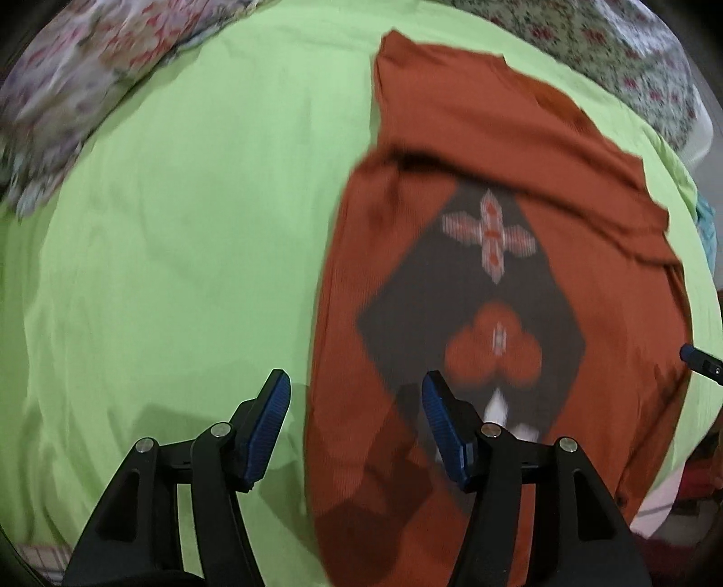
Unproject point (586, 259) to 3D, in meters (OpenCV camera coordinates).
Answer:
(0.198, -0.037, 0.182)

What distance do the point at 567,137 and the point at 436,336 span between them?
29.0cm

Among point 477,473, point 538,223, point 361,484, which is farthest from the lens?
point 538,223

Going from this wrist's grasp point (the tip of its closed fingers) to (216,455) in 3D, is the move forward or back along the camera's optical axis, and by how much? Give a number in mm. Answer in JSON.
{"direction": "back", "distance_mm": 70}

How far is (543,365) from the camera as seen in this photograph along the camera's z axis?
6.19 inches

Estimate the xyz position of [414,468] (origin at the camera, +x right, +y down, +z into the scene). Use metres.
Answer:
(0.030, 0.091, 0.132)

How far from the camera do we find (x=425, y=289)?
0.16 metres

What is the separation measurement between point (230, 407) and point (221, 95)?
248 mm

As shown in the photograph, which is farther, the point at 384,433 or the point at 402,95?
the point at 402,95

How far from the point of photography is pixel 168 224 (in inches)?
5.67

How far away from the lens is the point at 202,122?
164 mm

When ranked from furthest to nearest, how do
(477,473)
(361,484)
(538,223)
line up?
(538,223) > (361,484) > (477,473)

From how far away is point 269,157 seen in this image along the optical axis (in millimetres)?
164

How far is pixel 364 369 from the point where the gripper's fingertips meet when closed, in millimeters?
15

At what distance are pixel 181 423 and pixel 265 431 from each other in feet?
0.26

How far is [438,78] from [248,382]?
296mm

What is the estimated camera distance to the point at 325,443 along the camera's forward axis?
0.13 m

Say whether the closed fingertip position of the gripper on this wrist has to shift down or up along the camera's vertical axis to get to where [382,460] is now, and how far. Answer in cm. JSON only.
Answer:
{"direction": "down", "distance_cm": 4.9}

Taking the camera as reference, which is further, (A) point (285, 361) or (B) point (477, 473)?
(A) point (285, 361)

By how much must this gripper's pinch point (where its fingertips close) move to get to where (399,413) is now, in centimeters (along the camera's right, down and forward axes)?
(2.2, 2.5, 1.0)

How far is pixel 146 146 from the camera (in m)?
0.15

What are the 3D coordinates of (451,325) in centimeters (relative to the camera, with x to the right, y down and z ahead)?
(5.5, 1.4, 15.9)

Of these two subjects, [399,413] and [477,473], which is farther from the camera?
[399,413]

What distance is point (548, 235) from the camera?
184 mm

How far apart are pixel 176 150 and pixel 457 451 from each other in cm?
24.8

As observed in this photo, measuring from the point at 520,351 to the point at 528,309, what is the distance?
0.100 ft

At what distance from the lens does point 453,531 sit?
120 millimetres
